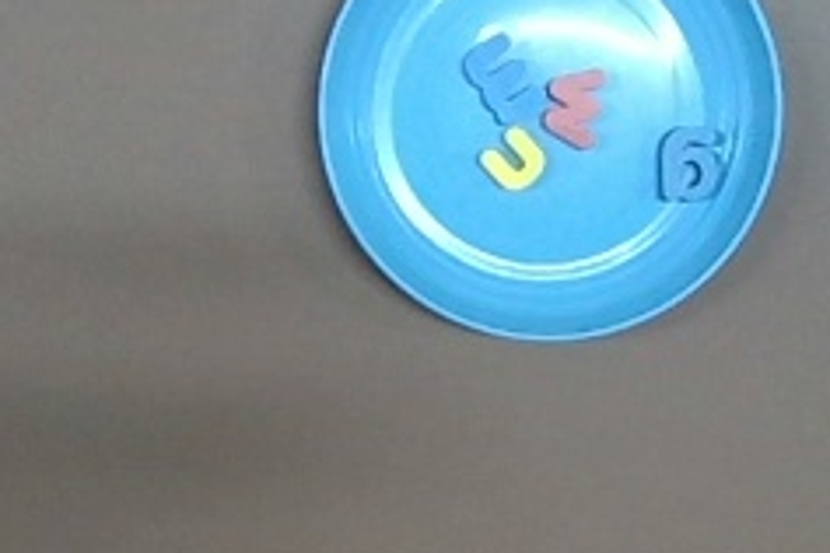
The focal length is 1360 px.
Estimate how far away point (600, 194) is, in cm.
59.6
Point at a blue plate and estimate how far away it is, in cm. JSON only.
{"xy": [551, 78], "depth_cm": 59.1}
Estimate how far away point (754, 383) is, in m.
0.61
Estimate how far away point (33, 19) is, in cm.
59.5
